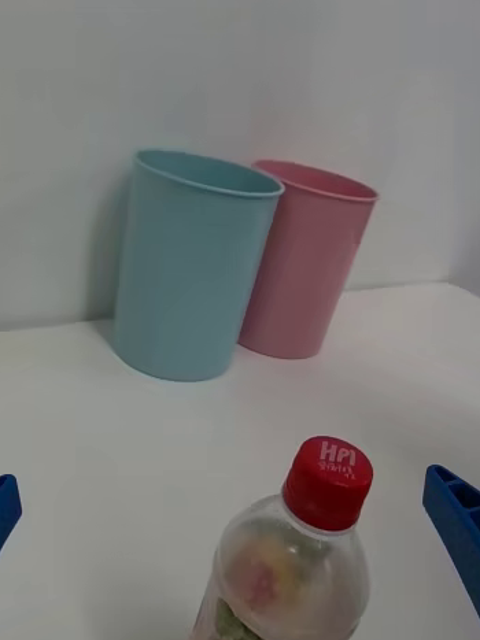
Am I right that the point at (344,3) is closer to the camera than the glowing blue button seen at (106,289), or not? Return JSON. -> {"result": null}
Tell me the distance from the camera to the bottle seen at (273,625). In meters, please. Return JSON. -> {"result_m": 0.206}
